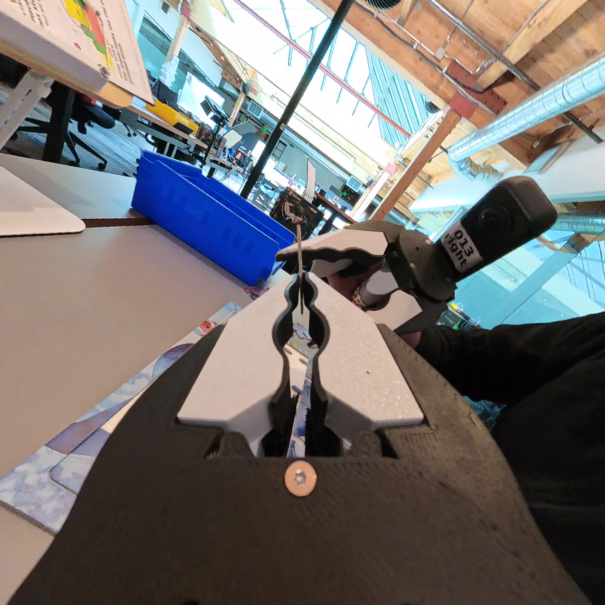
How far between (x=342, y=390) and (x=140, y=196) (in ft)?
1.747

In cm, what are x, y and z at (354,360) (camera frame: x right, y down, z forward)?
(1.6, 1.8, 8.0)

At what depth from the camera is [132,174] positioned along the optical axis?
2882 mm

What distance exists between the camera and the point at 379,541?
42 mm

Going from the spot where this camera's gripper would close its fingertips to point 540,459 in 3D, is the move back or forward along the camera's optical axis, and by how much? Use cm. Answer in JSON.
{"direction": "forward", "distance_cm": 12.1}

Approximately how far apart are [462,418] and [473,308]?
5.000 m

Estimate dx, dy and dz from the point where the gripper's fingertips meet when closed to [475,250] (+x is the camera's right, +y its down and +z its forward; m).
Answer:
(0.141, -0.027, 0.055)

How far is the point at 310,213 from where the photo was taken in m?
1.776

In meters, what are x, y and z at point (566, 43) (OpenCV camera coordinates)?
(2.541, -2.495, 2.441)

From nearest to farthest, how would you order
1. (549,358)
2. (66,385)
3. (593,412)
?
(66,385)
(593,412)
(549,358)

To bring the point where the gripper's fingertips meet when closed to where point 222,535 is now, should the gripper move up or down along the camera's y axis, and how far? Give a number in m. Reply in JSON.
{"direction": "down", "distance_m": 0.054}

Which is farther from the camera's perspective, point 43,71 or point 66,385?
point 43,71

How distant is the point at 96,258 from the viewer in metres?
0.303

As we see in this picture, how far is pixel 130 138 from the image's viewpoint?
4.060m

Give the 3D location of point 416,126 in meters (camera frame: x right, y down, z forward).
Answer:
(2.132, -3.293, 4.750)

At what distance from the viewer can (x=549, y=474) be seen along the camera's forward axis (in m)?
0.258

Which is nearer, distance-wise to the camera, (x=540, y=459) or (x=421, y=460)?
(x=421, y=460)

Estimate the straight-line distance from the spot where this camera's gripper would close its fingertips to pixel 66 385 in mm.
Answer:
185

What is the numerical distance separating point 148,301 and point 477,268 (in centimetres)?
33.8

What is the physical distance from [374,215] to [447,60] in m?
2.055

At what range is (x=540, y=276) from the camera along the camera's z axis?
348.1 centimetres

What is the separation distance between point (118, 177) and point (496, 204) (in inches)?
26.70

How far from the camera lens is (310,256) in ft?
0.640

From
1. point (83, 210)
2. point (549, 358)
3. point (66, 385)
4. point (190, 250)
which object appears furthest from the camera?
point (190, 250)

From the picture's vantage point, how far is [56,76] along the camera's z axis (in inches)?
9.53

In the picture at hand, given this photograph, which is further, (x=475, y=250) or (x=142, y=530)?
(x=475, y=250)

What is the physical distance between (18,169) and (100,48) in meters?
0.206
